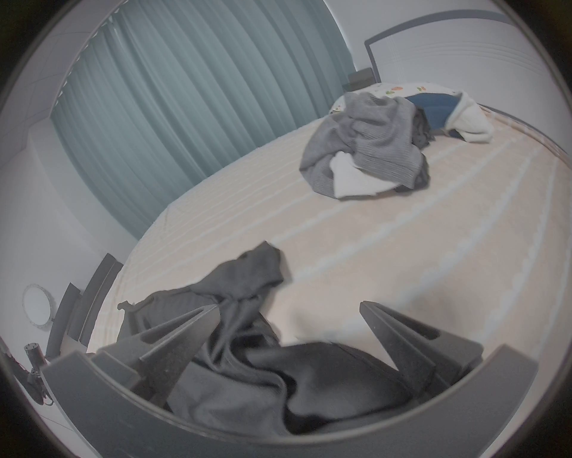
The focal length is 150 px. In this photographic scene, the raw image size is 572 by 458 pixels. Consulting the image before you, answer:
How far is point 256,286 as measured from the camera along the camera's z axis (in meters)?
0.158

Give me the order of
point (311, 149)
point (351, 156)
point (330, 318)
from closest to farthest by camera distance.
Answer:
point (330, 318) < point (351, 156) < point (311, 149)

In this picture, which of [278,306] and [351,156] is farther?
[351,156]

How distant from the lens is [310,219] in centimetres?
24.0

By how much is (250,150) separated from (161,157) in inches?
35.66

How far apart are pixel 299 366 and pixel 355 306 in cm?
7.2

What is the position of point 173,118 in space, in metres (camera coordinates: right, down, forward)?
(-0.992, -0.979, 0.990)

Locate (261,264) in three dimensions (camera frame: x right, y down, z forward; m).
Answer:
(-0.029, 0.042, 0.182)

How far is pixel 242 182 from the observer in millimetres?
543

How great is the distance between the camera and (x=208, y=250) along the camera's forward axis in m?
0.311

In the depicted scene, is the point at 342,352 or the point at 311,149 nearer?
the point at 342,352

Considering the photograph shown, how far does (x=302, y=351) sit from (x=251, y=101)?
59.01 inches

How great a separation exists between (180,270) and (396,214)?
42.7cm

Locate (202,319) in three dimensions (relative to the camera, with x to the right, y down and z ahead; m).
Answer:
(-0.044, 0.047, 0.069)

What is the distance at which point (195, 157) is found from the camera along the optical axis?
126.0 centimetres

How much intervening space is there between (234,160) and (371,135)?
1.394 m

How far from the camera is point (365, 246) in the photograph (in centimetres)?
16.8

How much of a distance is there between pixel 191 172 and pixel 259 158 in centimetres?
104.6

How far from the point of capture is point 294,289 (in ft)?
0.556

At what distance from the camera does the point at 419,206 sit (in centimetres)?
16.6

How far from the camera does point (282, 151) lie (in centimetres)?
62.1

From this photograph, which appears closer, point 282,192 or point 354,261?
point 354,261

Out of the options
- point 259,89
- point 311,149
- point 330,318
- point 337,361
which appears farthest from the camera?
point 259,89
